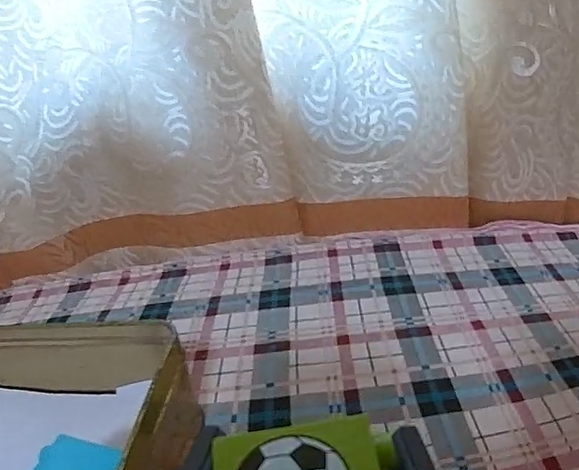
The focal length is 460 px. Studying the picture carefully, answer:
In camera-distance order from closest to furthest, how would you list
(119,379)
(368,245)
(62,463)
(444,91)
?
1. (62,463)
2. (119,379)
3. (444,91)
4. (368,245)

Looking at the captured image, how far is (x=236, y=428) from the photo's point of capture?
20.3cm

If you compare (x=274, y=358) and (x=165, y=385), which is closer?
(x=165, y=385)

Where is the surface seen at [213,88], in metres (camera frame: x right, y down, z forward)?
(-0.056, -0.111, 0.324)

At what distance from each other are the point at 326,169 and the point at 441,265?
11.9 centimetres

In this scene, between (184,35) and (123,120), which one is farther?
(123,120)

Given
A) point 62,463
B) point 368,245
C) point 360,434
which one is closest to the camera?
point 360,434

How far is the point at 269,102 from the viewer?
1.110 feet

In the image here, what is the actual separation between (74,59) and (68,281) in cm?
19.6

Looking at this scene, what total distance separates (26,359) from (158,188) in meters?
0.188

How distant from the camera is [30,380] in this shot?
227 mm

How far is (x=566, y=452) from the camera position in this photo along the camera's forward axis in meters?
0.160

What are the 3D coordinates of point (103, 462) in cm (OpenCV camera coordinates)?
(-6.6, 7.6, 13.3)

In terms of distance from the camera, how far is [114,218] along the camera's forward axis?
0.391m

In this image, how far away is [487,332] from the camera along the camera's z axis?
9.81 inches

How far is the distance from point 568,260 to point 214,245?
0.298m

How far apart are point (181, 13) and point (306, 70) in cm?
10.2

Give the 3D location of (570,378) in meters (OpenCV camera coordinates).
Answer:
(0.152, 0.071, 0.202)

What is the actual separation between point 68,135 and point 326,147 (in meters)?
0.222

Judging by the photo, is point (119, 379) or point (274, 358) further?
point (274, 358)

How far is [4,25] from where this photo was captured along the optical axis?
0.967 ft

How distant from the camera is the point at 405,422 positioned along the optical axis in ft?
0.639

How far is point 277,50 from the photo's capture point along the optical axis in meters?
0.324
